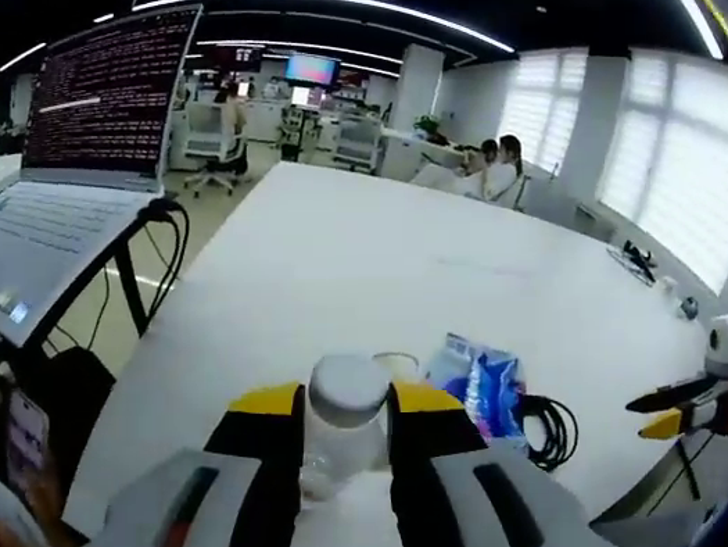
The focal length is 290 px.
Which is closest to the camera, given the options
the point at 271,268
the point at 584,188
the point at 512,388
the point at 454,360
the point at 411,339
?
the point at 512,388

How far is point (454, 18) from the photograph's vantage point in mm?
3005

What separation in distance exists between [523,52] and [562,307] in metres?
5.092

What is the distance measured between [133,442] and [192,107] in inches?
124.80

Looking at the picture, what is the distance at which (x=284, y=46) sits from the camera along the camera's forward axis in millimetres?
4656

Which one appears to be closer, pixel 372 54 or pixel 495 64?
pixel 495 64

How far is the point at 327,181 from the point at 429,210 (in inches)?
13.58

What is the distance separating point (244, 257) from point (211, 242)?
8.2 cm

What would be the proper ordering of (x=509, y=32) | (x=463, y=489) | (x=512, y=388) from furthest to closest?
(x=509, y=32) → (x=512, y=388) → (x=463, y=489)

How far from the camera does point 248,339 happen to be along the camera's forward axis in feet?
1.084

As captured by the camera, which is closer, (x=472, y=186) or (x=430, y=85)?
(x=472, y=186)

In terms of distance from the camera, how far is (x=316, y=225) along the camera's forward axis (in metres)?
0.632

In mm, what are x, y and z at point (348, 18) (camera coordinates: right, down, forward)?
(-183, -4504, 3765)

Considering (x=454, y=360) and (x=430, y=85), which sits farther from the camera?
(x=430, y=85)

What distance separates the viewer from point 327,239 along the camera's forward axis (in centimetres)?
59.0

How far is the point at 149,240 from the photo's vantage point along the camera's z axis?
5.631 ft

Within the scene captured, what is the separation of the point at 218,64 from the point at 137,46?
338.6cm

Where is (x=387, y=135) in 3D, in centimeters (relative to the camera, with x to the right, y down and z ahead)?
(27.9, -152.4, 300.4)

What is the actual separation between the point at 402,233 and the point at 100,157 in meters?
0.629

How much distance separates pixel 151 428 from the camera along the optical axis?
0.647 ft

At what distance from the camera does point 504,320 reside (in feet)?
1.580

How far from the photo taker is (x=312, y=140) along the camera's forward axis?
135.13 inches

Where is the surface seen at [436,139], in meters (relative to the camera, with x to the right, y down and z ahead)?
(0.958, -1.713, 3.447)
